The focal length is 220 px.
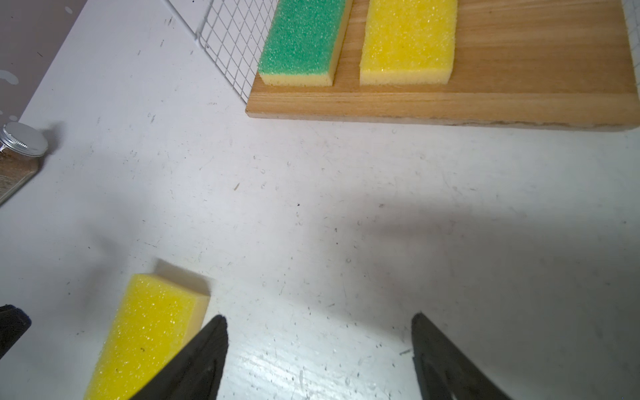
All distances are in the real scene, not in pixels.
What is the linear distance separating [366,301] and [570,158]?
173 millimetres

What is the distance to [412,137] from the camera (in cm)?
19.0

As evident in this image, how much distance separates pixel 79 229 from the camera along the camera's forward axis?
0.26 metres

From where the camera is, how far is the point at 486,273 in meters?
0.15

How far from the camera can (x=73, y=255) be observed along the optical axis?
0.824ft

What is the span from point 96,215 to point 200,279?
0.17 metres

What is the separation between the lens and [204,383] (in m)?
0.08

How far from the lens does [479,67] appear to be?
0.578ft

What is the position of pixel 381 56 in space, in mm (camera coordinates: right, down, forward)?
(49, -104, 178)

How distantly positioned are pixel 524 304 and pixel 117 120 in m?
0.45

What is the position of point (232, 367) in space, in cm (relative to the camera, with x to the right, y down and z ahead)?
(-6.9, 12.7, 17.8)

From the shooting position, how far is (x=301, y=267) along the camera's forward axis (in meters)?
0.18

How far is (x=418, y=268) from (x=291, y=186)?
0.394ft

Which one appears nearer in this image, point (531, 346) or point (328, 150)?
point (531, 346)

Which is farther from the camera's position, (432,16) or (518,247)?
(432,16)

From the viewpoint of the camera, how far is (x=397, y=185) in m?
0.18

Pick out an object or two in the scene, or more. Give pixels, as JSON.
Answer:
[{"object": "small brownish jar", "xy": [21, 156]}]

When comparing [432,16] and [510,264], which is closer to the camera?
[510,264]
